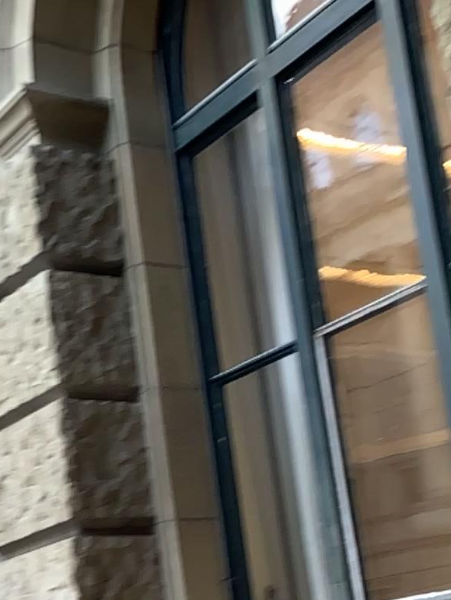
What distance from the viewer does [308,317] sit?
4329 mm

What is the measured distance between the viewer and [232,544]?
458 cm

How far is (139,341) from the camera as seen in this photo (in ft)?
15.5

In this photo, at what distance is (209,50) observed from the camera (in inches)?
202

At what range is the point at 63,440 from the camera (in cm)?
441

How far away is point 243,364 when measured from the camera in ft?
15.3

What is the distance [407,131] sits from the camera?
3959 millimetres

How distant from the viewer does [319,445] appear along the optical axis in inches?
166

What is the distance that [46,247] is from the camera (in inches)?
184
